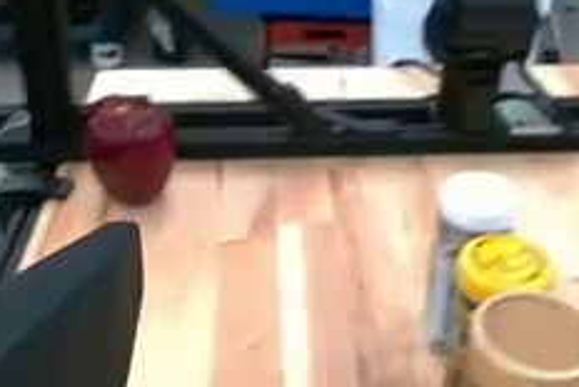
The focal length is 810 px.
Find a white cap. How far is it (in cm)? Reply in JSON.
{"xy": [482, 198], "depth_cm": 47.0}
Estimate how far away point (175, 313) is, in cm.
53.7
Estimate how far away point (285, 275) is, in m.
0.574
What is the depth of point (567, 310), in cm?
38.1
